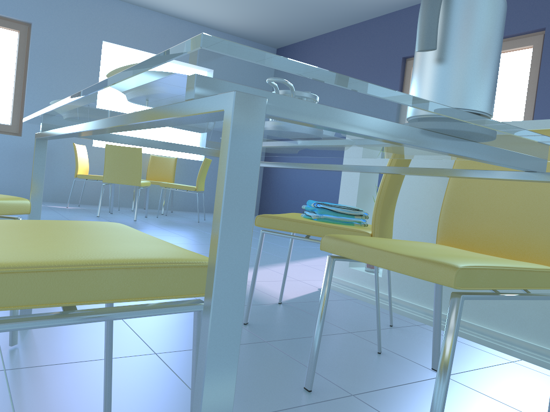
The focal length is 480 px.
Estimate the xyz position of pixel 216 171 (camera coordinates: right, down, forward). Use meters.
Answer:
(-0.82, -0.49, 6.69)

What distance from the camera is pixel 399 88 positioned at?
504 centimetres

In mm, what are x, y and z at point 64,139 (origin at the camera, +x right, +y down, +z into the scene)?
(-2457, -775, 5566)

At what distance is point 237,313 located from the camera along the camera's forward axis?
404 millimetres

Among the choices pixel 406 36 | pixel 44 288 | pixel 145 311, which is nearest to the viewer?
pixel 44 288

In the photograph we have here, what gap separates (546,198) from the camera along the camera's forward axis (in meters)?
1.09

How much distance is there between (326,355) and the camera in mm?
1407

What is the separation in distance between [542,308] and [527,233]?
1.90ft

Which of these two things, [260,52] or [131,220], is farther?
[131,220]

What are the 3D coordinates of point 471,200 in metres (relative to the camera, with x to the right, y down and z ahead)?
(0.52, -0.01, 1.25)

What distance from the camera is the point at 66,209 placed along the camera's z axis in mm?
4925

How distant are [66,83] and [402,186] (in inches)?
187

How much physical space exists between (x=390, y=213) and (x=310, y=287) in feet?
2.95

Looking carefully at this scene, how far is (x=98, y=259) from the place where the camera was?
515mm

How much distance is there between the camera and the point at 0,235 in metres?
0.63

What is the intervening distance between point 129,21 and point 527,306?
5.63 metres

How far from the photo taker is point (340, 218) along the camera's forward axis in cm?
161

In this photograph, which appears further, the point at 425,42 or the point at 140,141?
the point at 140,141

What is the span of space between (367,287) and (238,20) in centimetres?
474

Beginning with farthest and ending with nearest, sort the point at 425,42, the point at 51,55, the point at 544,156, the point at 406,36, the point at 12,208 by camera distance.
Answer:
the point at 51,55
the point at 406,36
the point at 12,208
the point at 544,156
the point at 425,42

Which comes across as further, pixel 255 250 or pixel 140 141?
pixel 255 250

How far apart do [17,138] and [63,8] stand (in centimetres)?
157

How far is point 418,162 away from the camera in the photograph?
200 cm
